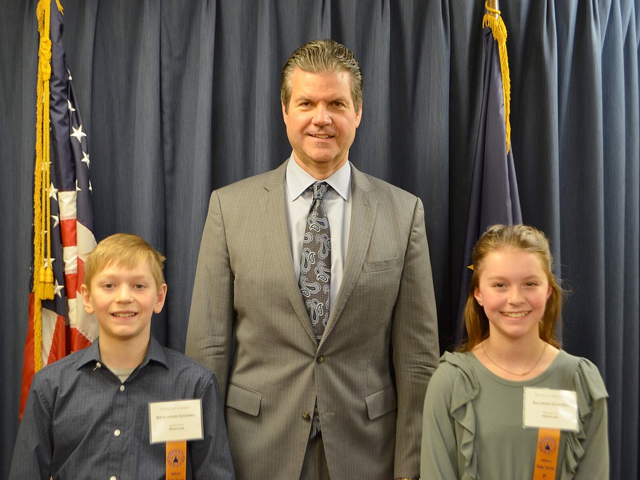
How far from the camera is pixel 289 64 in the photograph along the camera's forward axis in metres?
1.88

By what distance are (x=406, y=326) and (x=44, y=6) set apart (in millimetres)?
1665

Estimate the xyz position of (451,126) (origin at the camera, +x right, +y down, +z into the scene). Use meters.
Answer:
(0.55, -0.48, 2.59)

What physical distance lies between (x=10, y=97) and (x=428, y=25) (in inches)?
65.9

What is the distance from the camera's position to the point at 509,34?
2530 millimetres

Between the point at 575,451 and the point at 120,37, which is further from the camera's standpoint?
the point at 120,37

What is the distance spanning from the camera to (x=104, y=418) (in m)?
1.64

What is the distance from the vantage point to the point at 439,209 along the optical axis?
2.49m

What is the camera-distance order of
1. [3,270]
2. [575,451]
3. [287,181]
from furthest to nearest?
[3,270] → [287,181] → [575,451]

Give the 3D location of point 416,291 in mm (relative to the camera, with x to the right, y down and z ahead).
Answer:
(300, 160, 1909)

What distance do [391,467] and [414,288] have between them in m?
0.56

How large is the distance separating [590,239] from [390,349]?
3.62 feet

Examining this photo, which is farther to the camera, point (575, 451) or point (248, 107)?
point (248, 107)

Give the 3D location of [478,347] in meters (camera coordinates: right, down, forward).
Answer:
(0.48, 0.32, 1.86)

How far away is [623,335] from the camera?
2.67 m

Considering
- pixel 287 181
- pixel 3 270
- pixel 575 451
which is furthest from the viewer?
pixel 3 270

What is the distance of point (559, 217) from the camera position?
2.51 meters

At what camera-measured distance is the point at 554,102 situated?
97.6 inches

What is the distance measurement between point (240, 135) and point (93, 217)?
0.65 metres

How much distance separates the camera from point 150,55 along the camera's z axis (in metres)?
2.35

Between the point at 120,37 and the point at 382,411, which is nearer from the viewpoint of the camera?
the point at 382,411

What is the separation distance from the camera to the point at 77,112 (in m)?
2.22

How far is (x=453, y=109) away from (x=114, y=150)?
1394mm
